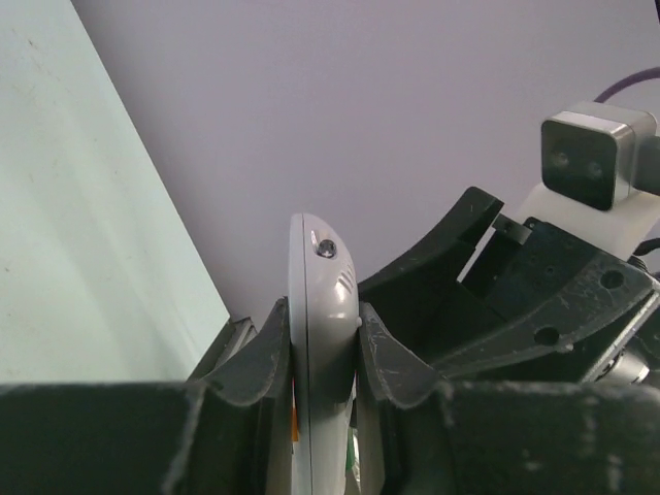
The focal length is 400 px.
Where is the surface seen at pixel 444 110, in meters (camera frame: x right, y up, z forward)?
(0.202, 0.254, 0.729)

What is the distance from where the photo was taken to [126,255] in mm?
508

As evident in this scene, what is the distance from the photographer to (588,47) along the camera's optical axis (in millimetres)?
701

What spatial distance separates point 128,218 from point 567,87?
763mm

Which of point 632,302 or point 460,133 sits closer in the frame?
point 632,302

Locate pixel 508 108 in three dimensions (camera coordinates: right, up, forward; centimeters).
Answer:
(31.8, 25.8, 72.6)

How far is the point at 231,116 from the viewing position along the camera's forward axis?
73.8cm

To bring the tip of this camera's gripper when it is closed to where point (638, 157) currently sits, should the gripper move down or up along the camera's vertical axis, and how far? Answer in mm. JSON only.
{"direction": "up", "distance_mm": 58}

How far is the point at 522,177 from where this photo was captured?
29.72 inches

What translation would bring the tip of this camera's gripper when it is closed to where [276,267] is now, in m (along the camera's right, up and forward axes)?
(-0.111, -0.016, 0.654)

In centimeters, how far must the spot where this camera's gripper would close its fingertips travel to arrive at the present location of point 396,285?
6.6

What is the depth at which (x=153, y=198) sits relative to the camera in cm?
64.1

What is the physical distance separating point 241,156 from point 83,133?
0.923ft

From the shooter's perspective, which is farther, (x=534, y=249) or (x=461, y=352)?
(x=534, y=249)

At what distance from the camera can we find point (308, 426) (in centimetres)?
11.0

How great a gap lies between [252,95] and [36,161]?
0.399 m

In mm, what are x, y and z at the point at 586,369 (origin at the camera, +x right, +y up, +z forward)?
(99, -47, 157)

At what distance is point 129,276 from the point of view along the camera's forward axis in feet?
1.626

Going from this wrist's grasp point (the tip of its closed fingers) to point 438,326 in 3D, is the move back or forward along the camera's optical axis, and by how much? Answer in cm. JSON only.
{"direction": "forward", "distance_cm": 7.5}

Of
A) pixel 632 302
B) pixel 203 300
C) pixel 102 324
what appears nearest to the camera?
pixel 632 302

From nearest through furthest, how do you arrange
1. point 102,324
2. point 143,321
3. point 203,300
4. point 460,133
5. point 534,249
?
point 534,249 → point 102,324 → point 143,321 → point 203,300 → point 460,133

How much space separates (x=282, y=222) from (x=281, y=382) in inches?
27.89

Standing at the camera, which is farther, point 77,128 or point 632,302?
point 77,128

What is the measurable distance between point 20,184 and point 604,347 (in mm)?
480

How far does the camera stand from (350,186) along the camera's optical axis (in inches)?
30.09

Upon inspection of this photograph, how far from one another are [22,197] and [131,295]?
0.517ft

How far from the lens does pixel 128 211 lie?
21.79 inches
